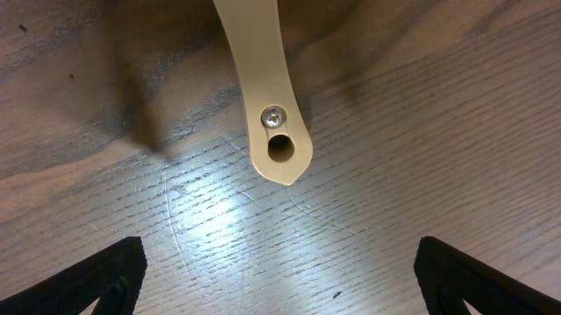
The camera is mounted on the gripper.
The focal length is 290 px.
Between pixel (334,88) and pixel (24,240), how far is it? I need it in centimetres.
Approximately 15.4 cm
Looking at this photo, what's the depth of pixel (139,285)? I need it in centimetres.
Approximately 9.5 cm
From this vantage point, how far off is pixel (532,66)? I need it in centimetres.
Approximately 12.7 cm
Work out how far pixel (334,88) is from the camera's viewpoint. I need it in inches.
Approximately 4.7 in
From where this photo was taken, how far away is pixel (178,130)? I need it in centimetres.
Approximately 11.8 cm
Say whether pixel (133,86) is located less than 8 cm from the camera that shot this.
No
